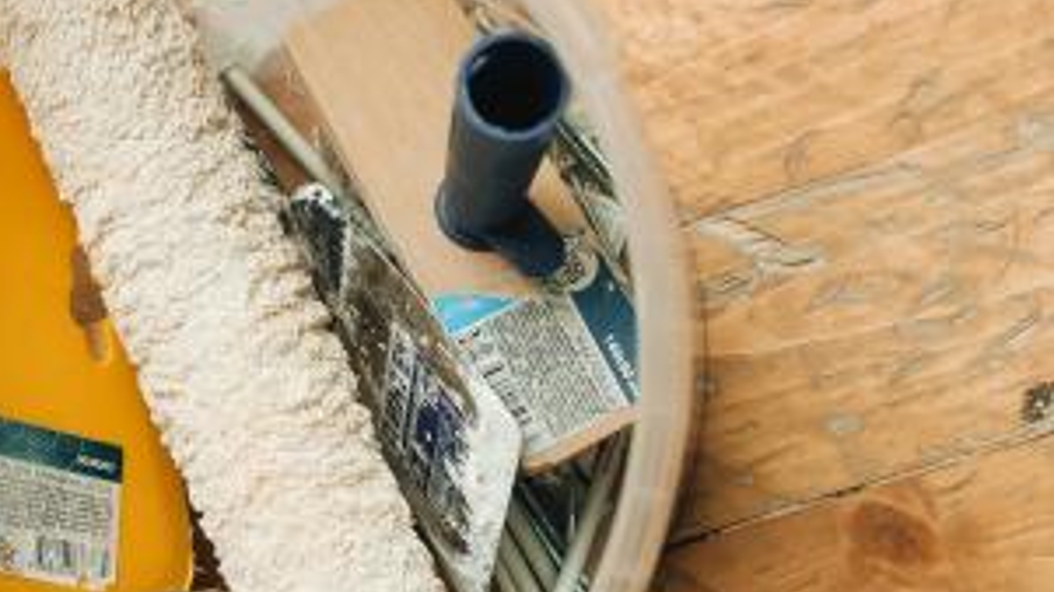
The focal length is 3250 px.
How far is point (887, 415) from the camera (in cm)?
89.7
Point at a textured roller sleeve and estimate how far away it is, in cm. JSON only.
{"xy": [232, 352], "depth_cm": 87.9}
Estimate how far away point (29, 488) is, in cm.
89.9
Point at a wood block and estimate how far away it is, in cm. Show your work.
Pixel: (400, 180)
Edges: (337, 1), (600, 439)
Span in pixels = √((600 − 337)² + (439 − 1)²) = 511 px
Physical span ≈ 13.9 cm
Depth = focal length × physical span / span in pixels = 3250 × 13.9 / 511 = 88.4 cm
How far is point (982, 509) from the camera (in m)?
0.89
